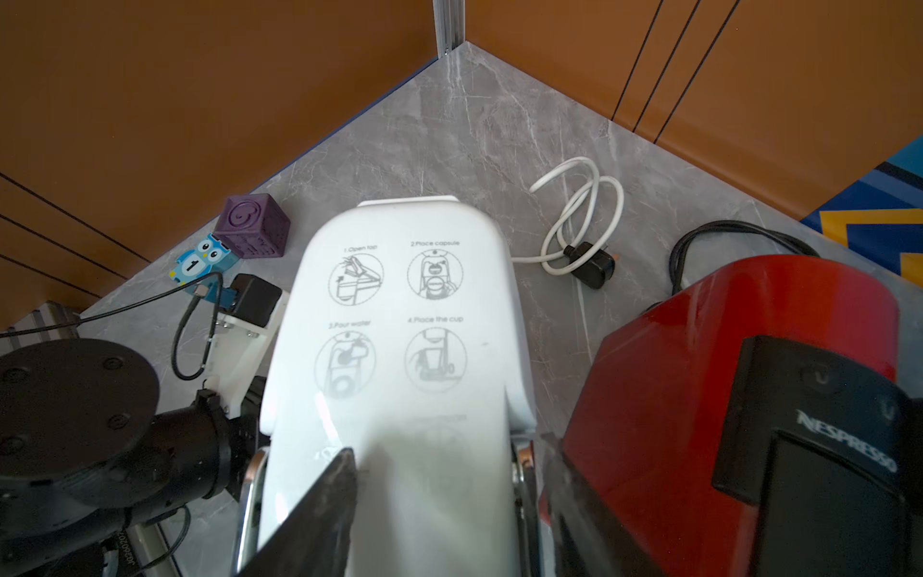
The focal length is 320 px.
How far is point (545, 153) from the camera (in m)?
0.477
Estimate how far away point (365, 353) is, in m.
0.115
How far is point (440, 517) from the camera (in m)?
0.094
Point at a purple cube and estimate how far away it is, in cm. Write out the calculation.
Location: (251, 227)
Opposite edges: (250, 195), (253, 257)
Size in pixels = √((253 - 250)² + (257 - 195)²) = 62 px
Real size ≈ 7.3 cm
Depth = focal length · real size / size in pixels = 320 · 7.3 / 62 = 37.7 cm
